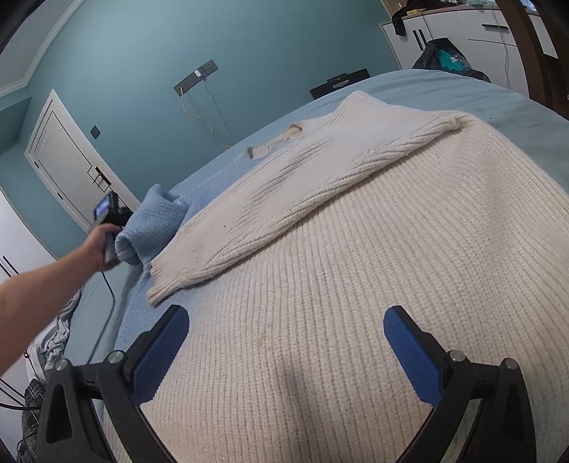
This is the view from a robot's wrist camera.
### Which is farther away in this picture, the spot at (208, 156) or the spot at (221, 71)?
The spot at (208, 156).

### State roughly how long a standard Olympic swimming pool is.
A standard Olympic swimming pool is 50 metres long.

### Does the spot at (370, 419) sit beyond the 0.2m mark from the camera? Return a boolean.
False

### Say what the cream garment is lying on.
The cream garment is lying on a bed or similar flat surface with a blue-grey cover.

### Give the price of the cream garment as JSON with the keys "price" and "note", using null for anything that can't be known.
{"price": null, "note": "The photo can't show what the garment cost."}

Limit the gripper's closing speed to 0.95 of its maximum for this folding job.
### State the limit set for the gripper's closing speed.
The gripper's closing speed is limited to 0.95 of its maximum.

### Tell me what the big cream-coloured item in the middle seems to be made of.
It seems to be made of a soft, ribbed knit fabric.

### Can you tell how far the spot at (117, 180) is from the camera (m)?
Roughly 1.66m.

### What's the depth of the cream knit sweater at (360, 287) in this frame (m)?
Roughly 0.14m.

